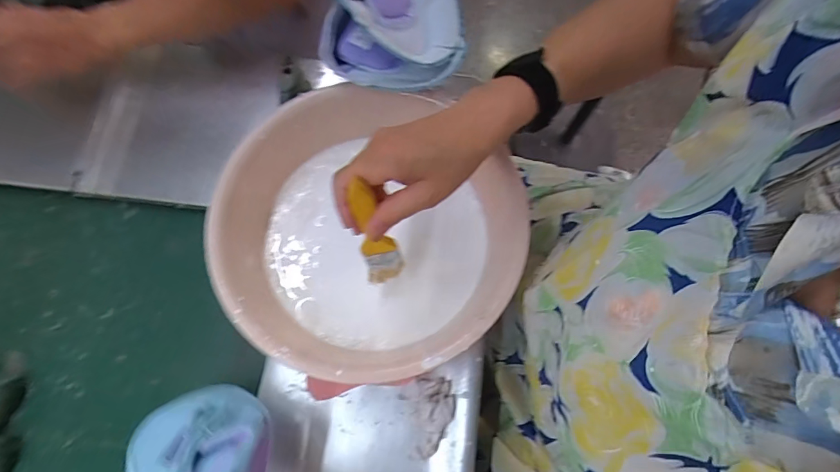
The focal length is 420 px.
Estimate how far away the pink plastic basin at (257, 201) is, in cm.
45.0
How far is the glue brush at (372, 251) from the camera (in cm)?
37.8
